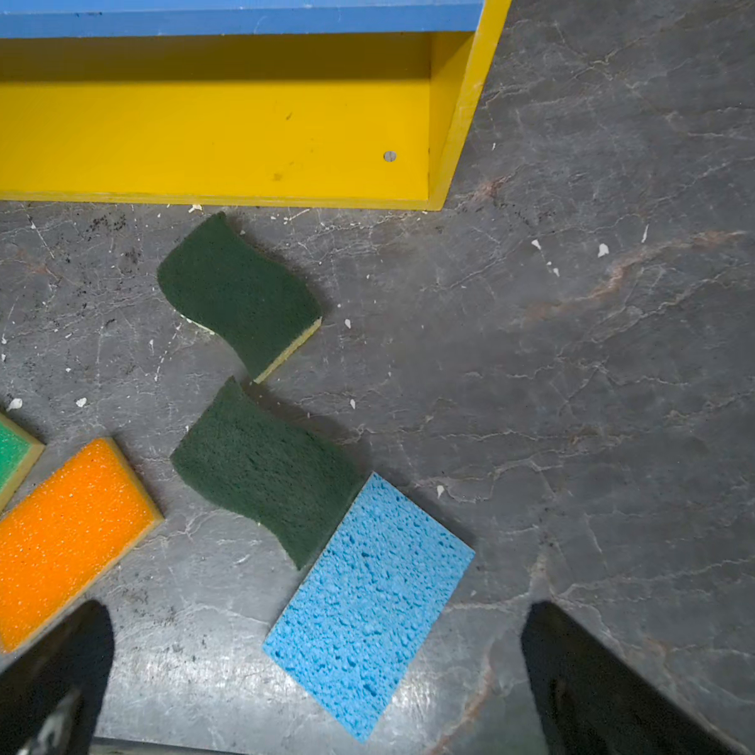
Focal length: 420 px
1. In top-left-origin pixel coordinates, would checking whether the y of the green sponge at (x=229, y=289) is below the y of the light blue sponge at (x=352, y=630) numerically return true?
A. no
B. yes
B. yes
2. If the orange sponge at (x=87, y=514) and the light blue sponge at (x=352, y=630) swapped places, which way would the light blue sponge at (x=352, y=630) have to move across the image, left or right?
A. right
B. left
B. left
3. Which direction, left or right as seen by the camera, moves the orange sponge at (x=87, y=514) horizontally farther from the light blue sponge at (x=352, y=630)?
A. left
B. right
A. left
